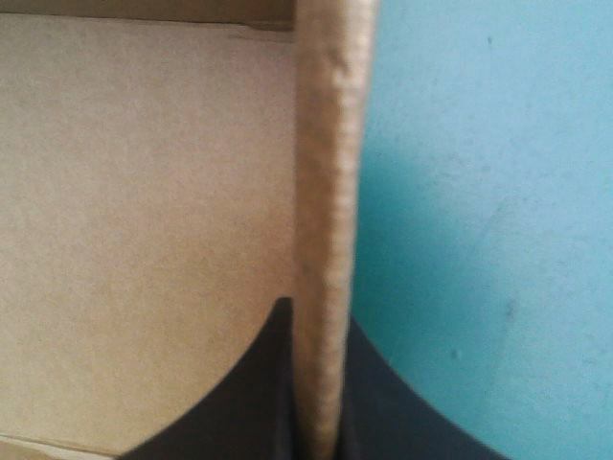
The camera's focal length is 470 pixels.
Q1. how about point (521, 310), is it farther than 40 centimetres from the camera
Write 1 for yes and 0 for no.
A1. 0

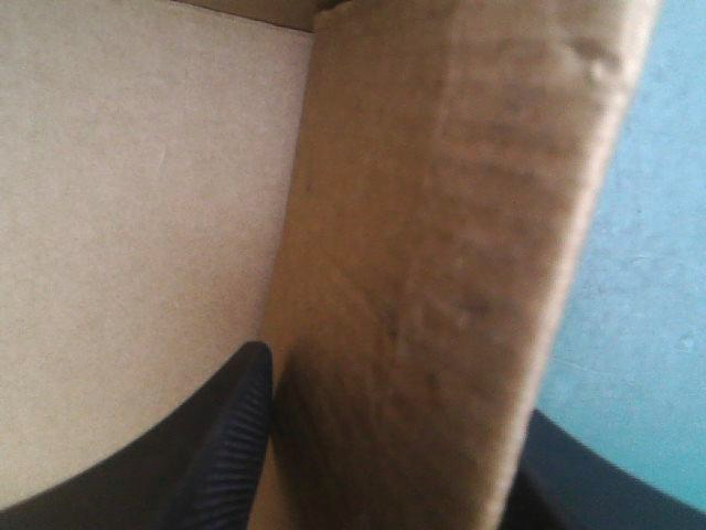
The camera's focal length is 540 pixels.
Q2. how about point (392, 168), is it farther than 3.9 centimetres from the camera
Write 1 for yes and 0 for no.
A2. 1

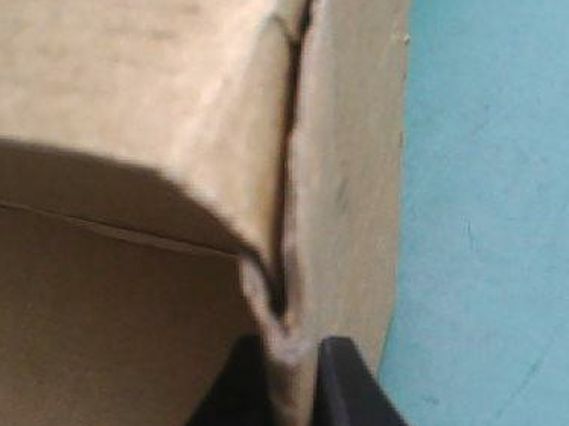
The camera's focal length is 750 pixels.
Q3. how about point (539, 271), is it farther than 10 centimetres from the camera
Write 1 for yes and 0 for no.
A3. 1

